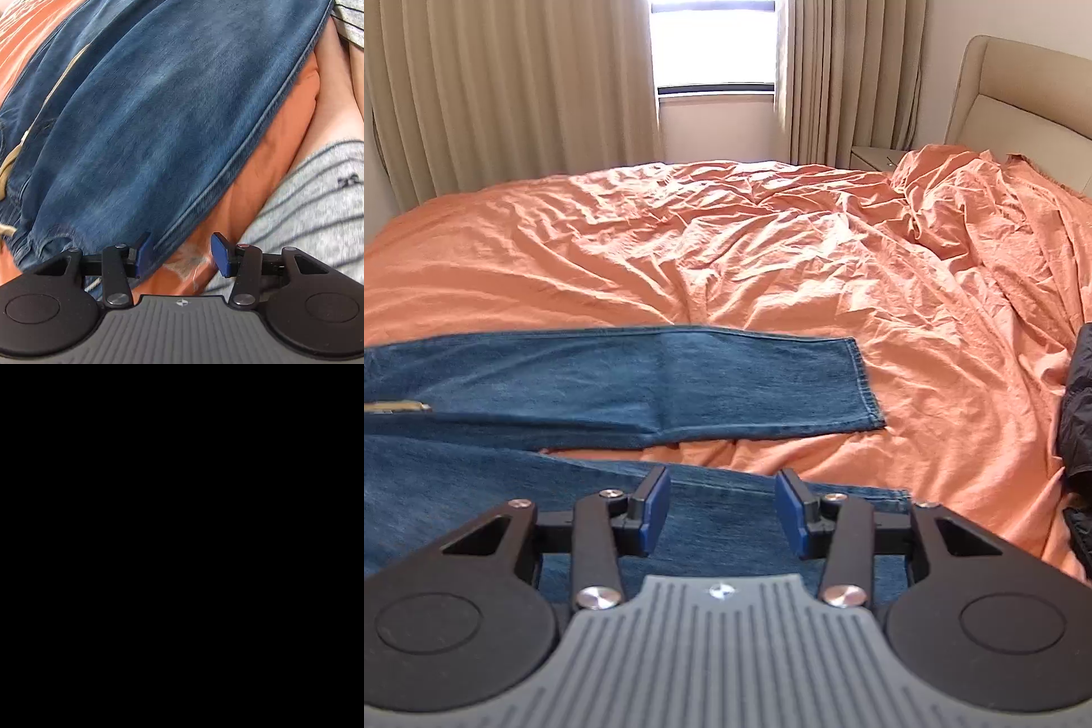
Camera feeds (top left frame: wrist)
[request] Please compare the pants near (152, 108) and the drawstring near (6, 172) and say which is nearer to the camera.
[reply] The pants
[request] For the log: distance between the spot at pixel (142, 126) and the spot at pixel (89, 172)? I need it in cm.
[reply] 6.6 cm
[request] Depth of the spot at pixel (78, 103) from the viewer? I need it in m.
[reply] 0.200 m
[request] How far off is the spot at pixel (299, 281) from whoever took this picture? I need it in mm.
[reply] 62 mm
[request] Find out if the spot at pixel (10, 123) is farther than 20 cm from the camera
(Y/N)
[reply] Y
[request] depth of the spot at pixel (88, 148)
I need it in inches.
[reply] 7.6 in
